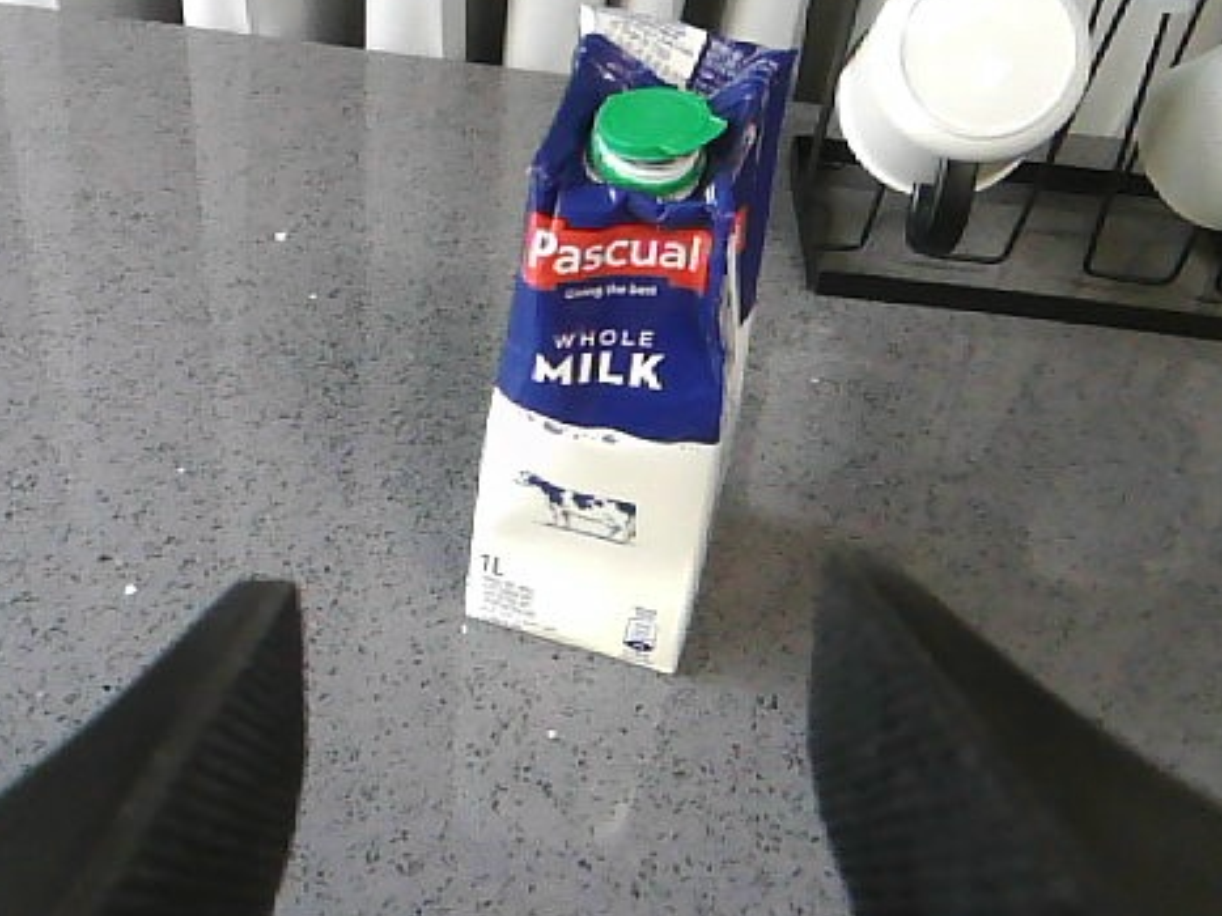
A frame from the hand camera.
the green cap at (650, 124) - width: 3.4 centimeters
